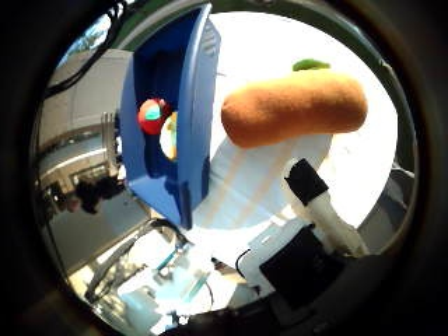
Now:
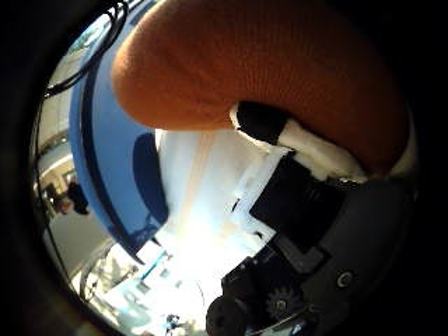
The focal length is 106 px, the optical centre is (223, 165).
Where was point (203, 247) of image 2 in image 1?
[233, 221]
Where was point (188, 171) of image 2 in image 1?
[234, 153]
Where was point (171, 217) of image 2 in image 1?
[209, 195]
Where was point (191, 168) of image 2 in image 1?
[237, 151]
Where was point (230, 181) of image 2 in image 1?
[262, 157]
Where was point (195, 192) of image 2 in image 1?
[237, 168]
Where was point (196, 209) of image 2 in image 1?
[236, 181]
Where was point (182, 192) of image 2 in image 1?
[227, 169]
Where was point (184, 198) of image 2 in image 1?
[227, 174]
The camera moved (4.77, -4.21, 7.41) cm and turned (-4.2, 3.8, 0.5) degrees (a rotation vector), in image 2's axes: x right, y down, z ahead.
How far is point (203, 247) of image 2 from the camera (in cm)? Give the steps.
Same point in image 1: (233, 221)
Lens distortion: too large to triangulate
Depth ≈ 17.0 cm
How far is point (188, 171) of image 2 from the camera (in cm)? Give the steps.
Same point in image 1: (234, 153)
Lens distortion: small
Corrected for the turn = (234, 153) rotated by (4.2, -3.8, -0.5) degrees = (227, 145)
Shift in x = 227 - 188 = 39 px
Pixels from centre = 227 - 223 = 4 px
Depth = (focal length · move right - pixels from centre · move ahead) / shift = (106 · 4.77 - 4 · 7.41) / 39 = (505.62 - 29.64) / 39 = 475.98 / 39 = 12.2 cm
